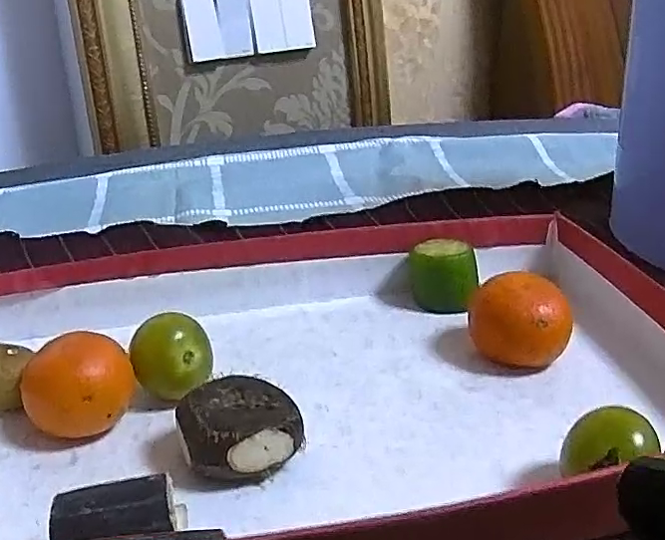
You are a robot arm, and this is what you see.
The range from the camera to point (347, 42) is 99.4 cm.
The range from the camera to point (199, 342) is 28.3 cm.
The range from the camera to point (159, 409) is 28.0 cm.
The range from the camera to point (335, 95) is 100.9 cm.
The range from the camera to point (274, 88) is 96.3 cm.
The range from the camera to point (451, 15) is 111.4 cm.
